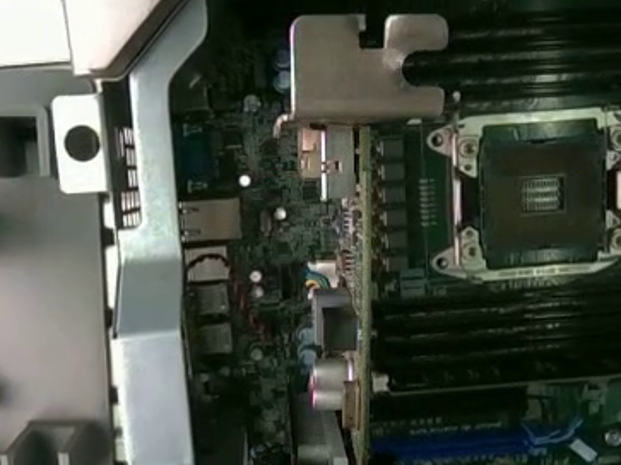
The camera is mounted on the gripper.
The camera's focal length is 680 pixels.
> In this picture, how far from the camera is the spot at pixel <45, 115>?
The estimated depth of the spot at pixel <45, 115> from the camera is 27.4 cm.
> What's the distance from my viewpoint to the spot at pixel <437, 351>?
From the lens, the spot at pixel <437, 351> is about 31.4 cm away.
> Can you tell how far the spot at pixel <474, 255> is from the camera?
The z-distance from the camera to the spot at pixel <474, 255> is 31.1 cm.
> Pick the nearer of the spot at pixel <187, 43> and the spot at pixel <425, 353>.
In this photo, of the spot at pixel <187, 43> and the spot at pixel <425, 353>, the one closer to the camera is the spot at pixel <187, 43>.
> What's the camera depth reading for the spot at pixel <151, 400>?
In camera coordinates, the spot at pixel <151, 400> has a depth of 16.0 cm.
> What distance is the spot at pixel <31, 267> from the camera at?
The camera depth at the spot at pixel <31, 267> is 31.8 cm.
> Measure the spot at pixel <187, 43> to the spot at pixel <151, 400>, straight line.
The real-world distance between the spot at pixel <187, 43> and the spot at pixel <151, 400> is approximately 8.8 cm.
